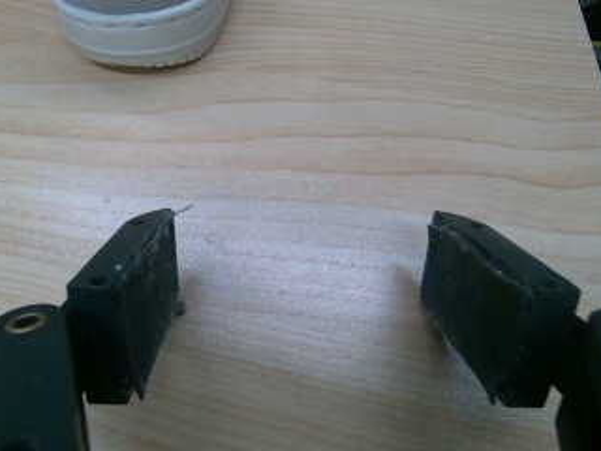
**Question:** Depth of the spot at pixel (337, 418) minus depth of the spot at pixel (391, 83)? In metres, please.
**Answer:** -0.053 m

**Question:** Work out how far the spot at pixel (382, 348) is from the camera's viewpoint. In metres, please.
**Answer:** 0.102 m

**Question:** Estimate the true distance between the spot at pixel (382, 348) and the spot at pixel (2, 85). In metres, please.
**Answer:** 0.150 m

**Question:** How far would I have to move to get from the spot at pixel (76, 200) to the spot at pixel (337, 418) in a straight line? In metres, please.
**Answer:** 0.092 m

